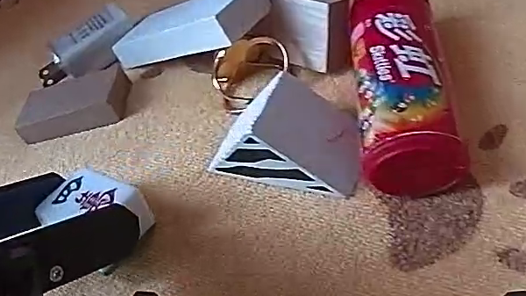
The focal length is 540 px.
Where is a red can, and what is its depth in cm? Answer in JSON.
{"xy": [407, 91], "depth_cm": 17.0}
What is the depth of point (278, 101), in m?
0.182
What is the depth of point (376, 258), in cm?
16.6
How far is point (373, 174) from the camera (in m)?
0.167
